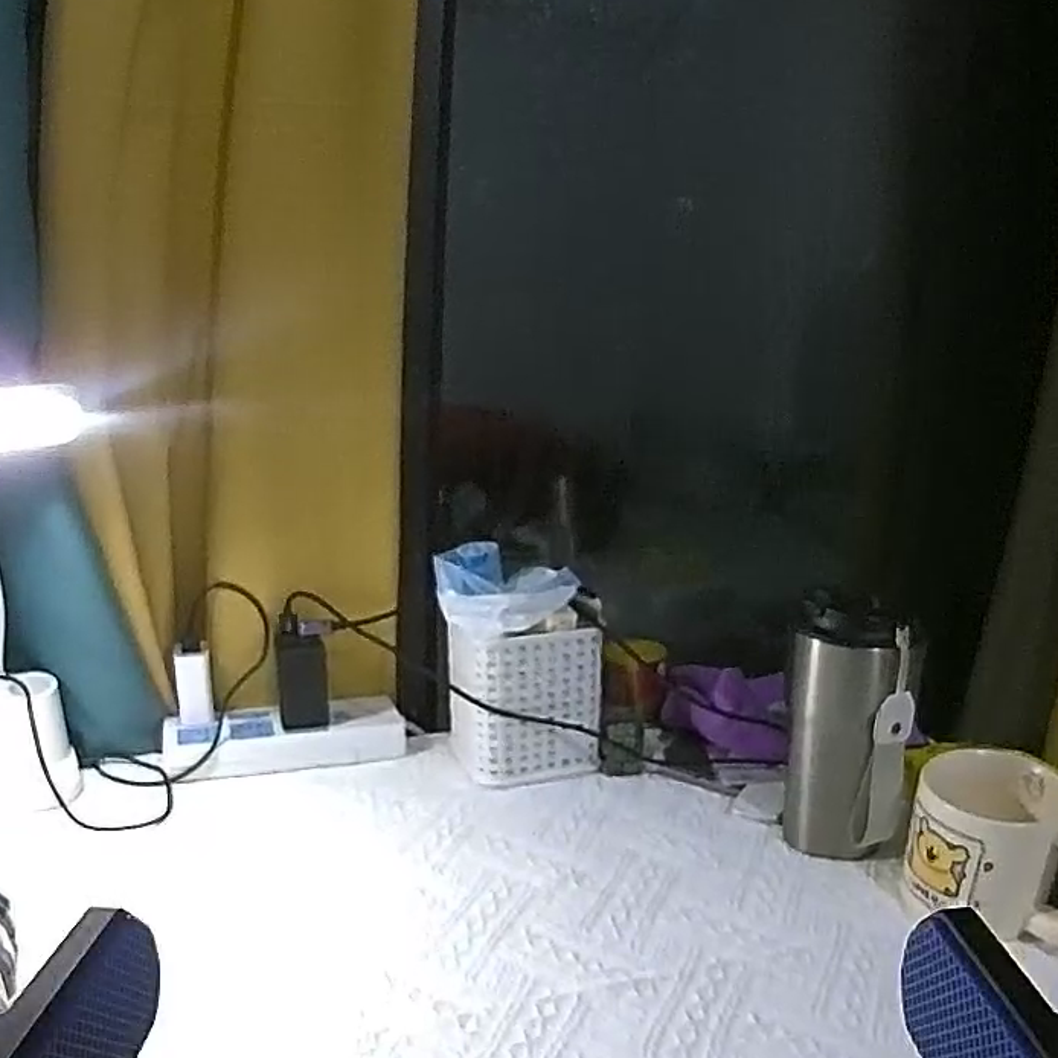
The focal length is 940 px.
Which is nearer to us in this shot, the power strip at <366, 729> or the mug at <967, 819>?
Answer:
mug
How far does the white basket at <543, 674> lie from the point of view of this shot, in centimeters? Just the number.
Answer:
66.9
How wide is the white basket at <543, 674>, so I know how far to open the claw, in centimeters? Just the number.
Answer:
11.1
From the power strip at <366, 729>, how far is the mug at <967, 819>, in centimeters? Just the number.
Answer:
44.4
